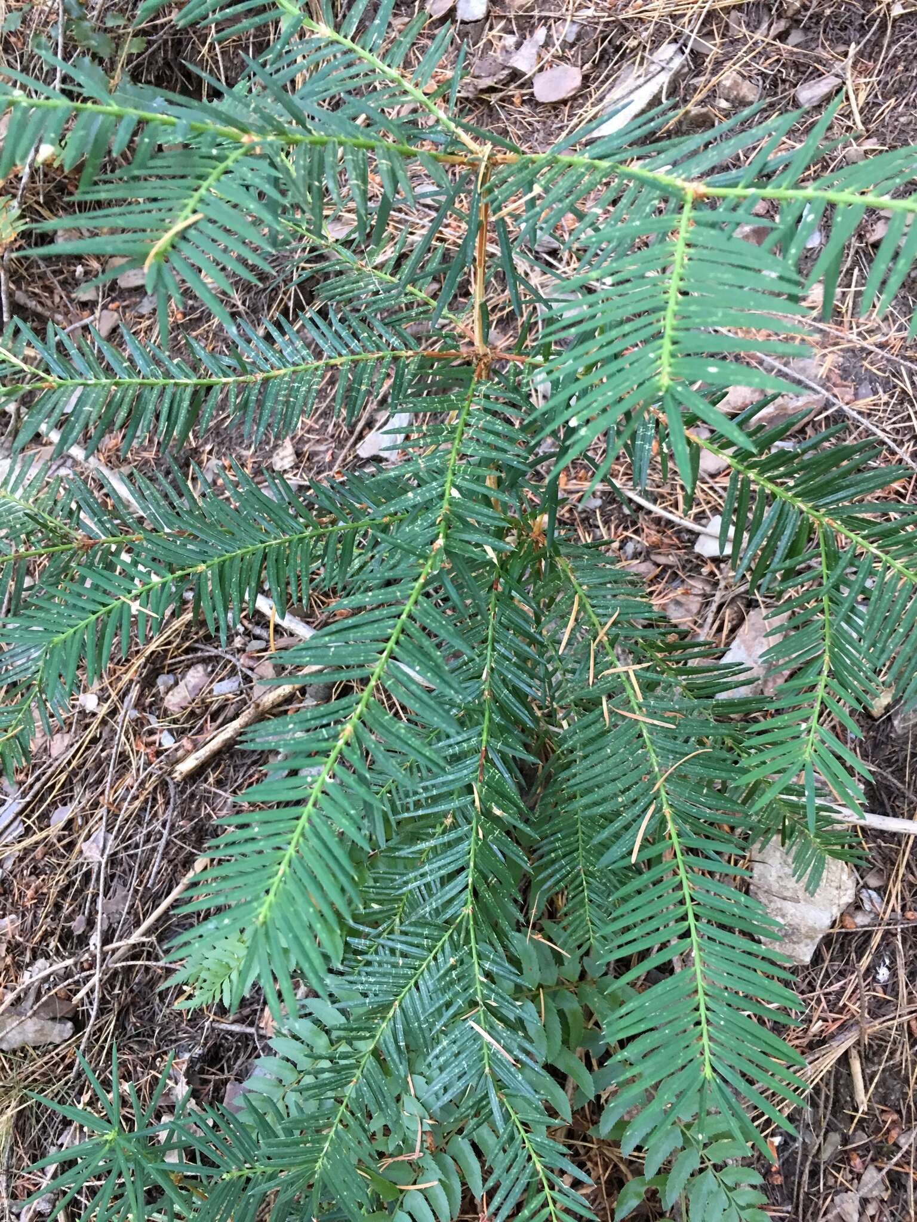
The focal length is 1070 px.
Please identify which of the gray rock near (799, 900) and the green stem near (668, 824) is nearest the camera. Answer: The green stem.
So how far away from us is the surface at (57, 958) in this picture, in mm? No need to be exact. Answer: 789 millimeters.
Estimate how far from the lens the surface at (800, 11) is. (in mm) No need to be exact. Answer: 801 millimeters.
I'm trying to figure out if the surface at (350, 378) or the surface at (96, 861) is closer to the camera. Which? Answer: The surface at (350, 378).
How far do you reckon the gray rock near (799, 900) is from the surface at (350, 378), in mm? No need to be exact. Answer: 423 millimeters.
